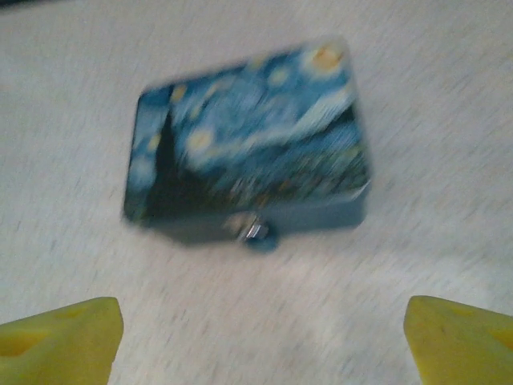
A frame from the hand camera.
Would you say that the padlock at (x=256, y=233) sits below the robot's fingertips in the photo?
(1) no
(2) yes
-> 1
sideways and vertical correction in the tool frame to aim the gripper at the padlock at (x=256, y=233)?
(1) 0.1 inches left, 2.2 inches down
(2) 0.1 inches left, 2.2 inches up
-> 1
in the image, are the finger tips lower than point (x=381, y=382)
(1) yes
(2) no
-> 2
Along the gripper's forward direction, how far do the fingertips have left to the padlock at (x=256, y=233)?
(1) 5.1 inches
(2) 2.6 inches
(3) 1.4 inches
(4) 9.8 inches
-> 1
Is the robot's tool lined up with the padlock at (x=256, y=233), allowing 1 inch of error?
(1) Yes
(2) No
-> 2
